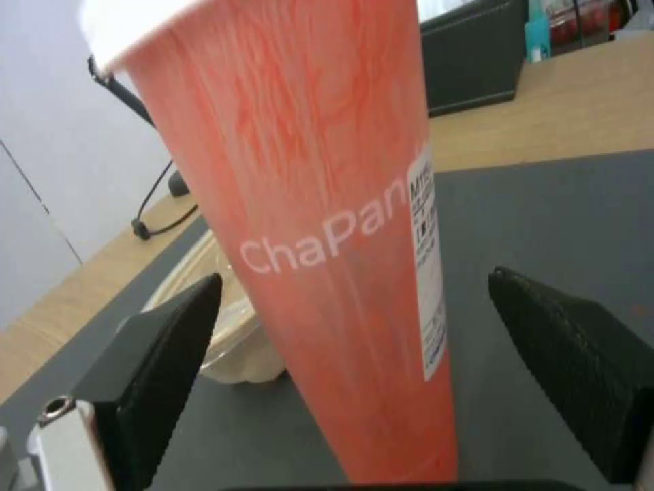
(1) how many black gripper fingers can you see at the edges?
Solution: two fingers
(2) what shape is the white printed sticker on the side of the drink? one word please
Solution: rectangular
(3) Compute the norm of the vector from the cup at (340,238) to point (512,444). Use m. Digits only.
Solution: 0.139
(4) What's the distance between point (111,210) and point (139,165)? Use m. Digits only.
Solution: 0.142
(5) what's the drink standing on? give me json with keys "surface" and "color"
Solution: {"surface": "mat or tabletop", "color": "dark gray"}
(6) Estimate how far from the lens point (99,188) is. Use m. Digits only.
Solution: 1.050
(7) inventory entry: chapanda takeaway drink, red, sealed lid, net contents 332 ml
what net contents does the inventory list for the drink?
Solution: 332 ml
(8) how much further is point (143,295) than the cup at (340,238) from the cam
Use m. Digits only.
Solution: 0.365
